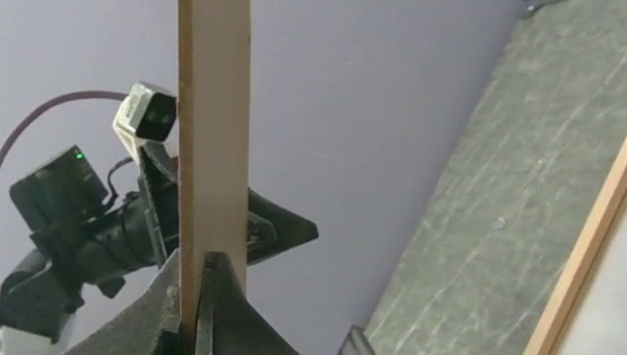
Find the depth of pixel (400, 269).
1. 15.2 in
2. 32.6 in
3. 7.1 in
2. 32.6 in
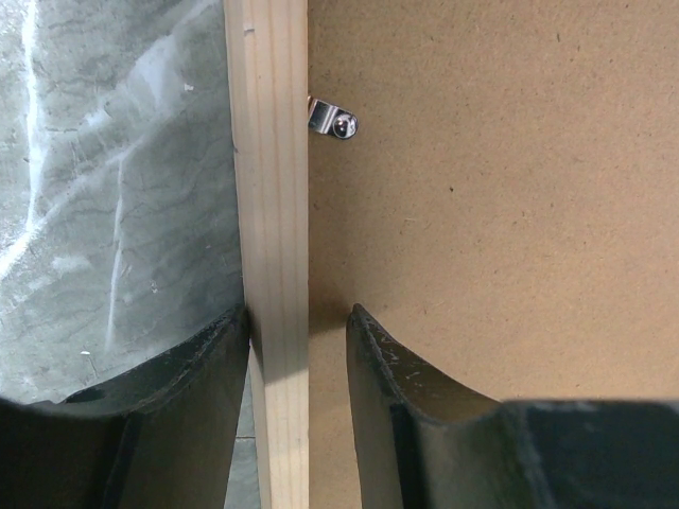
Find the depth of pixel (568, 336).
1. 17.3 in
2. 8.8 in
2. 8.8 in
